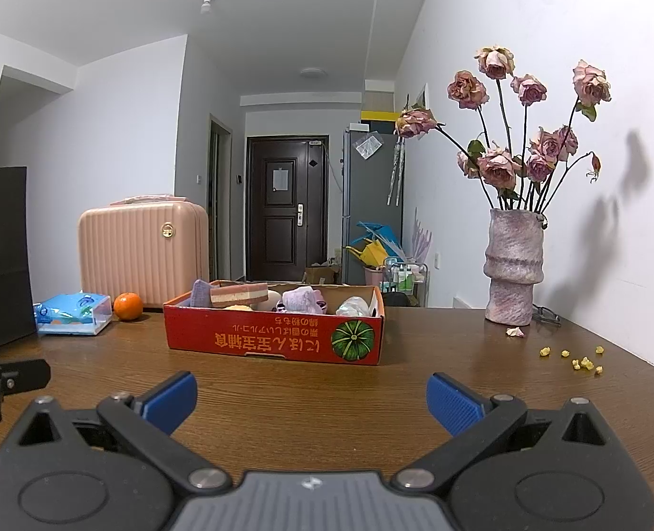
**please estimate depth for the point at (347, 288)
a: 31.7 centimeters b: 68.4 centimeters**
b: 68.4 centimeters

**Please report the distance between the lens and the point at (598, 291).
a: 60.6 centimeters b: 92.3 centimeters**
a: 60.6 centimeters

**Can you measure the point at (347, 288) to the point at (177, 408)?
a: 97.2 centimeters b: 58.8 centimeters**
b: 58.8 centimeters

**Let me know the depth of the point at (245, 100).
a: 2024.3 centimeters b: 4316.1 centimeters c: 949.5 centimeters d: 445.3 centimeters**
d: 445.3 centimeters

